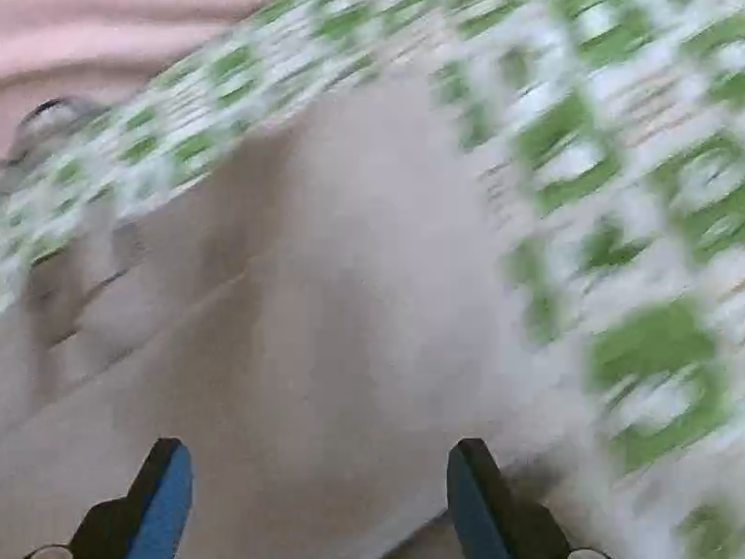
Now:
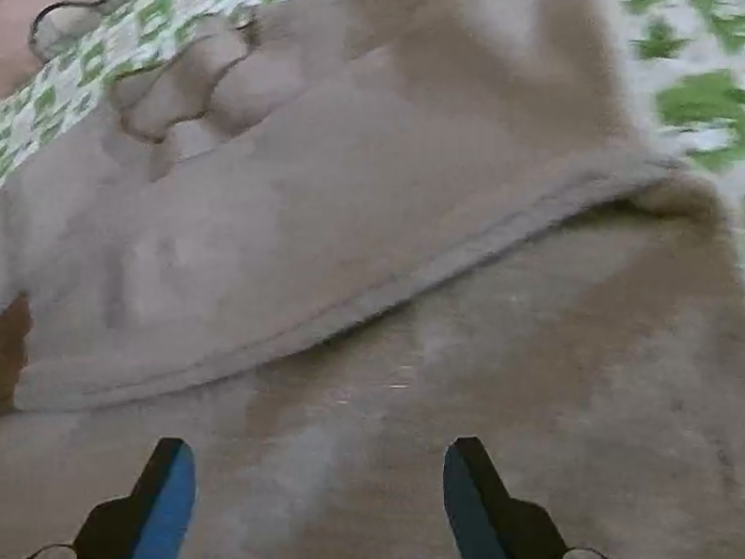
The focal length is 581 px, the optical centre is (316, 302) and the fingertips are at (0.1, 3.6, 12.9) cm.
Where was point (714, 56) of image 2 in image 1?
[678, 272]
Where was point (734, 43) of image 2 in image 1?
[703, 250]
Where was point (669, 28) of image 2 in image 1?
[619, 227]
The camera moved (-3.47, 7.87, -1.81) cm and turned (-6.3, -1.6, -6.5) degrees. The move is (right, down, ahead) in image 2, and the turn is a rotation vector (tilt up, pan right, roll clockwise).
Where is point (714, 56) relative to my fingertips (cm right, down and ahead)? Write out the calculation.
In image 1: (678, 272)
Lens distortion: too large to triangulate
Depth by eye ≈ 16.3 cm
Right of the camera ≈ 14.7 cm
Down from the camera ≈ -9.1 cm
From the fingertips = (right, down, depth) − fingertips = (14.7, -9.1, 16.3) − (0.1, 3.6, 12.9) = (14.6, -12.7, 3.4) cm
Between the fingers? no
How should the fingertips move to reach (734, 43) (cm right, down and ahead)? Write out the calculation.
In image 1: (703, 250)
Lens distortion: too large to triangulate
Depth by eye ≈ 15.9 cm
Right of the camera ≈ 15.6 cm
Down from the camera ≈ -9.7 cm
From the fingertips = (right, down, depth) − fingertips = (15.6, -9.7, 15.9) − (0.1, 3.6, 12.9) = (15.5, -13.3, 3.0) cm
Between the fingers? no
